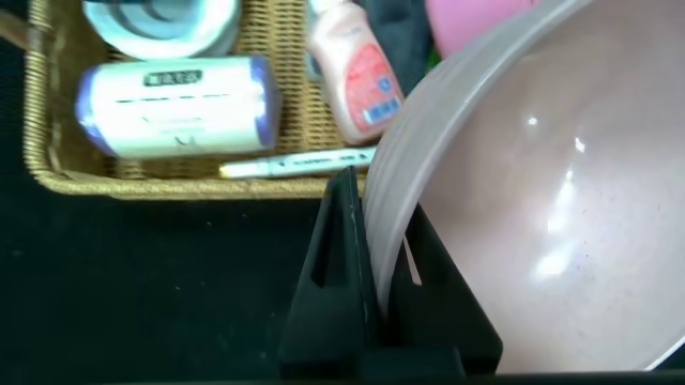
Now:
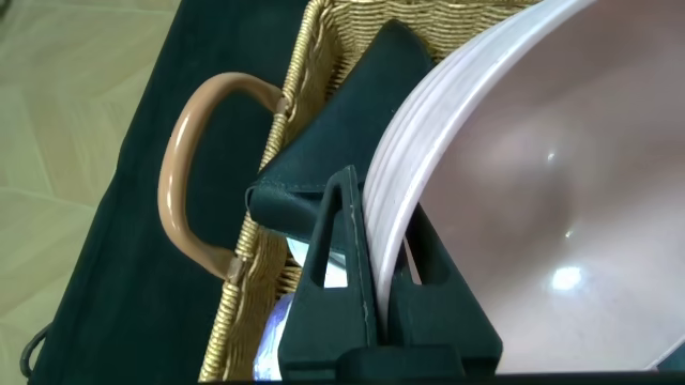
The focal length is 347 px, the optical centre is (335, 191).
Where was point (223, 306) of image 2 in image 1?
[33, 72]
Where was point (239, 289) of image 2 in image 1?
[47, 59]
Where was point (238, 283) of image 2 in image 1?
[44, 54]
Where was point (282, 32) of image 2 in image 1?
out of view
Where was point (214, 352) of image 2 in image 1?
[36, 112]
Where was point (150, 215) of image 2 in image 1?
out of view
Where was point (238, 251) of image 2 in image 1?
[33, 22]
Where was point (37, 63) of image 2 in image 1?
out of view
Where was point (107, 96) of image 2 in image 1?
out of view
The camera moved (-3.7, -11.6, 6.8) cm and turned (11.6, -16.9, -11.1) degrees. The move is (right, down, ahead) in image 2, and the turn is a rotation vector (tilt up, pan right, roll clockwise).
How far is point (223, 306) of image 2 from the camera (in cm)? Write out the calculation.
Same point in image 1: (33, 72)
Lens distortion: small
Without the rotation = (33, 72) rotated by (-11.6, 16.9, 11.1) degrees = (204, 124)
Disparity in y = 124 − 306 = -182 px
Pixels from centre = 124 − 191 = -67 px
Depth = (focal length × move down − pixels from centre × move ahead) / disparity = (347 × (-11.6) − (-67) × 6.8) / (-182) = (-4025.2 − (-455.6)) / (-182) = -3569.6 / (-182) = 19.6 cm
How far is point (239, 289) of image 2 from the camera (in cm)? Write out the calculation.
Same point in image 1: (47, 59)
Lens distortion: small
Without the rotation = (47, 59) rotated by (-11.6, 16.9, 11.1) degrees = (217, 116)
Disparity in y = 116 − 289 = -173 px
Pixels from centre = 116 − 191 = -75 px
Depth = (focal length × move down − pixels from centre × move ahead) / disparity = (347 × (-11.6) − (-75) × 6.8) / (-173) = (-4025.2 − (-510)) / (-173) = -3515.2 / (-173) = 20.3 cm
